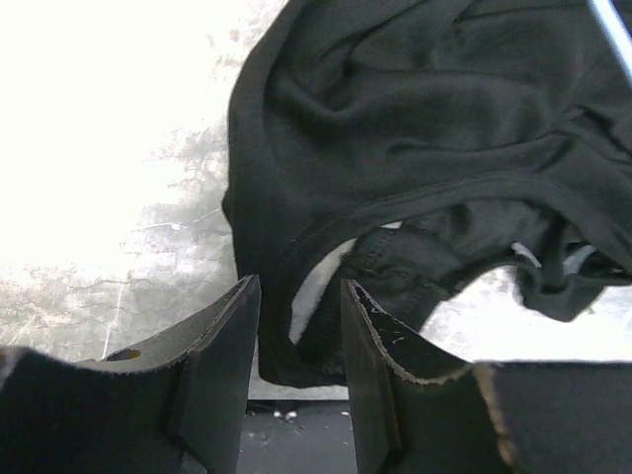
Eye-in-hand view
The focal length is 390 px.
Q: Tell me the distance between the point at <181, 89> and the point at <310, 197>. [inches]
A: ~2.7 in
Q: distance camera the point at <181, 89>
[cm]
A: ~15.5 cm
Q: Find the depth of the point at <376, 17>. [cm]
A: ~15.6 cm
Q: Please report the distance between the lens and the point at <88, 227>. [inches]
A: ~6.0 in
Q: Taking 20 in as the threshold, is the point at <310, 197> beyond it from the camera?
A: No
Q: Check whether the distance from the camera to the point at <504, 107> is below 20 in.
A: Yes
